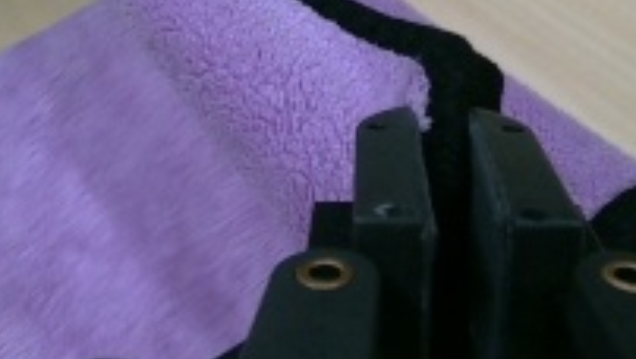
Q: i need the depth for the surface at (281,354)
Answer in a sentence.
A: Its depth is about 0.060 meters.
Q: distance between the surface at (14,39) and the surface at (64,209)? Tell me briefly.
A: approx 0.089 meters
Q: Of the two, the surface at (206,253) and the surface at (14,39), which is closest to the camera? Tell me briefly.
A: The surface at (206,253), I think.
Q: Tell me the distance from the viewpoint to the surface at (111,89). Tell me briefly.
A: 0.237 meters, roughly.
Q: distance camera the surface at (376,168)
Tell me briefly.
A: Close to 0.082 meters.
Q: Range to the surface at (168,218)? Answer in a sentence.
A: I'd say 0.201 meters.
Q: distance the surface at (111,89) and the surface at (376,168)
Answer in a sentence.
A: It's about 0.176 meters.
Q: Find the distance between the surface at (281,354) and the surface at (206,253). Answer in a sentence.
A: It comes to 0.135 meters.
